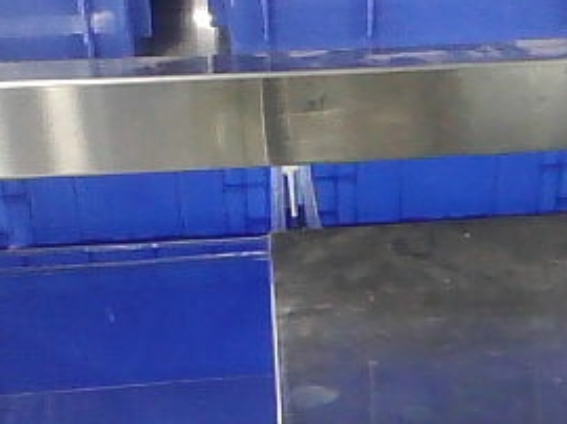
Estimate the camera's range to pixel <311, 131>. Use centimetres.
That's 61.8 centimetres.
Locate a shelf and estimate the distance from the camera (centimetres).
<318, 108>, 61.2 centimetres
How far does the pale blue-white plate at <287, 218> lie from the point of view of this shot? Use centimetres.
This photo doesn't show any pale blue-white plate.
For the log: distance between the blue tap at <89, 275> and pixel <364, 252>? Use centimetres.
I don't see the blue tap anywhere in the frame.
